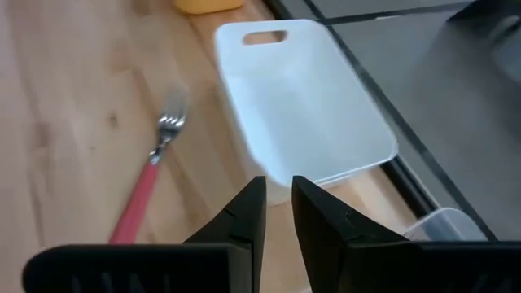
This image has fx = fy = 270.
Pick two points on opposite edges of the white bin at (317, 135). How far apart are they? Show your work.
True size ≈ 14.1 cm
Edges: (233, 120), (358, 79)
Size in pixels = sqrt((358 - 233)^2 + (120 - 79)^2) = 132 px
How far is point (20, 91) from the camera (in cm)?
28.5
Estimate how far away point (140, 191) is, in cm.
25.5
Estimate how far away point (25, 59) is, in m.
0.306
